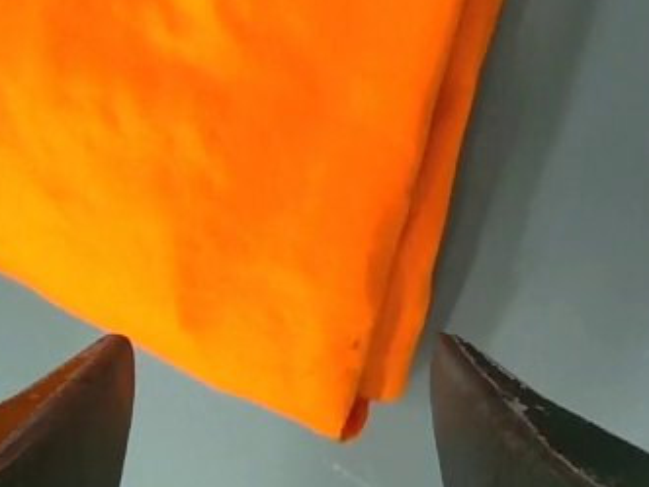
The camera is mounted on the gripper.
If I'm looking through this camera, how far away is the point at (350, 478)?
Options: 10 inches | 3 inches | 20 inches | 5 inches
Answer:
10 inches
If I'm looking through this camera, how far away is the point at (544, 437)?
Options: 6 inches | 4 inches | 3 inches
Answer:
4 inches
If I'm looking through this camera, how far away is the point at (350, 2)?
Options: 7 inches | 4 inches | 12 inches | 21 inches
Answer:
7 inches
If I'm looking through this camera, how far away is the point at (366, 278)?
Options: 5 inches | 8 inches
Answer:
8 inches
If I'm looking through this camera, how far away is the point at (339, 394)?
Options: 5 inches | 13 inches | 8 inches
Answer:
8 inches
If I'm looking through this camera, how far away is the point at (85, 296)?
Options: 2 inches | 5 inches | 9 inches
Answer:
9 inches
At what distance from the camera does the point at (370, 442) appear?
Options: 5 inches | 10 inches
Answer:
10 inches
